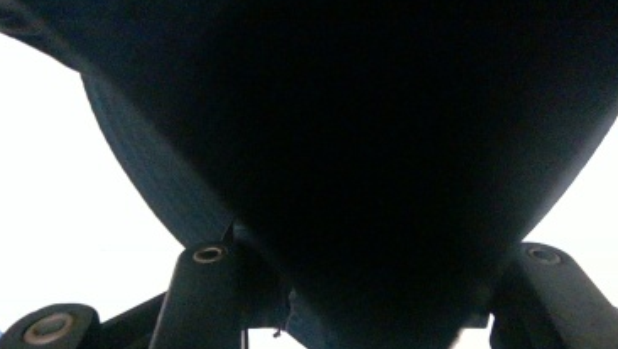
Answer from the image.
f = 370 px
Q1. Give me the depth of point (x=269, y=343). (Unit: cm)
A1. 19 cm

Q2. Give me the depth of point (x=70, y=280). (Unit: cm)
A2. 19 cm

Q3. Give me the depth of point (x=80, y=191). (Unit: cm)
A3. 19 cm

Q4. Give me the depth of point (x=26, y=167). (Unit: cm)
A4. 19 cm

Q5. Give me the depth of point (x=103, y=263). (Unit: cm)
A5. 19 cm

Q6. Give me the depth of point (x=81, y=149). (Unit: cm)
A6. 18 cm

